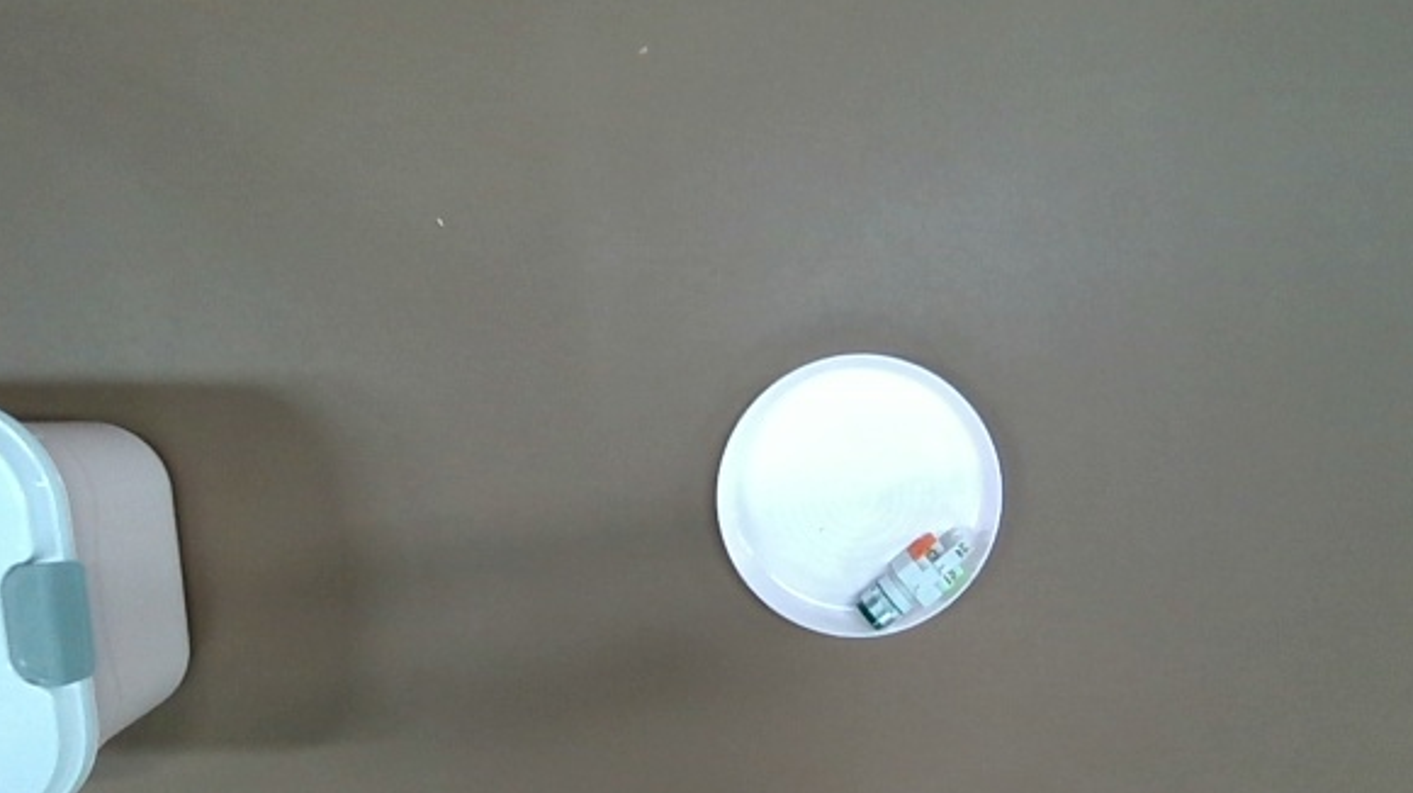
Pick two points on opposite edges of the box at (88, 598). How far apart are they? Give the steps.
Actual size: about 20.9 cm
Endpoints: (88, 424), (88, 774)
Size in pixels = 774 - 424 = 350 px
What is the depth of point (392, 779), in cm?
66.2
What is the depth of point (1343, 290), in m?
0.600
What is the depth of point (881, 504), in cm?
62.4
